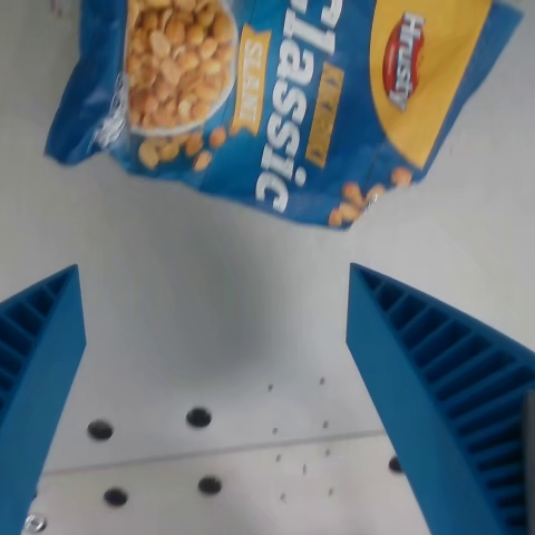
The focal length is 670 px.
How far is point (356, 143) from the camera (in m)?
0.369
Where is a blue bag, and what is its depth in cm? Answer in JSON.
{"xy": [290, 108], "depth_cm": 37.3}
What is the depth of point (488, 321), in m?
0.450
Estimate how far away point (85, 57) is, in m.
0.343
